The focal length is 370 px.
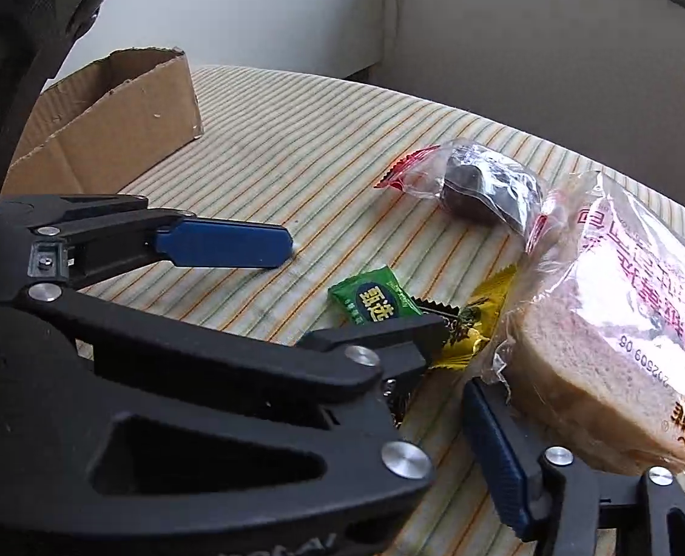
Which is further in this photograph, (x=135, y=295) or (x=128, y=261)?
(x=135, y=295)

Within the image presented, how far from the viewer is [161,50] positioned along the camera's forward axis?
212 mm

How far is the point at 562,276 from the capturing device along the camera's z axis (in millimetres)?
102

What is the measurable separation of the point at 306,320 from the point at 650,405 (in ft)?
0.394

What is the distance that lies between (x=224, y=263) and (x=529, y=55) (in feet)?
1.987

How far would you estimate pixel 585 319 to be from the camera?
90 millimetres

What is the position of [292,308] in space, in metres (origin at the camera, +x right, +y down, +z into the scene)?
(-0.019, 0.012, 0.144)

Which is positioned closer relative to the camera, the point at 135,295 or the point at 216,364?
the point at 216,364

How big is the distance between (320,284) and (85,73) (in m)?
0.320

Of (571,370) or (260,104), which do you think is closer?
(571,370)

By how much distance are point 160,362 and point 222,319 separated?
83mm

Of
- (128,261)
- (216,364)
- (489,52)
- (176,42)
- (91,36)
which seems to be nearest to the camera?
(216,364)

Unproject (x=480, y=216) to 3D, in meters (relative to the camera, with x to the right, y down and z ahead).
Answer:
(0.065, -0.030, 0.166)

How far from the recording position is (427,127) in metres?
0.223

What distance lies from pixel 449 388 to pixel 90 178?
218mm

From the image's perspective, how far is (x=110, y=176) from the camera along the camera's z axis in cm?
19.1

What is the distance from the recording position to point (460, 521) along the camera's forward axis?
0.090 m

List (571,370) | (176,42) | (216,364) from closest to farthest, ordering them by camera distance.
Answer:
(216,364) < (571,370) < (176,42)

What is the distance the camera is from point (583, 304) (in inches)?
3.65

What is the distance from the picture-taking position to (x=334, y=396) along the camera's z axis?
0.224 ft

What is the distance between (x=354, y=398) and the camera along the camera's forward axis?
70mm

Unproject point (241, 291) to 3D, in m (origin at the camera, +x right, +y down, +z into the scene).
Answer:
(-0.041, 0.006, 0.150)

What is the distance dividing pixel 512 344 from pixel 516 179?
9.1 centimetres
